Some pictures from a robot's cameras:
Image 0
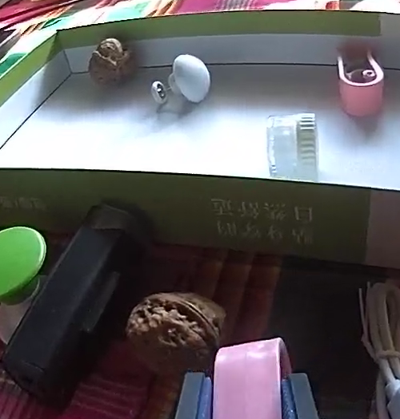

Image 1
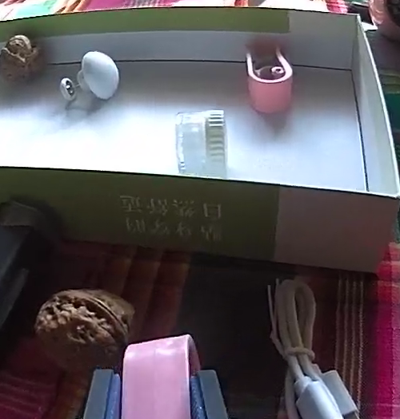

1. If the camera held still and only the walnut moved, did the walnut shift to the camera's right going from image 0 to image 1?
no
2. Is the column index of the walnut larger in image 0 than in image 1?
yes
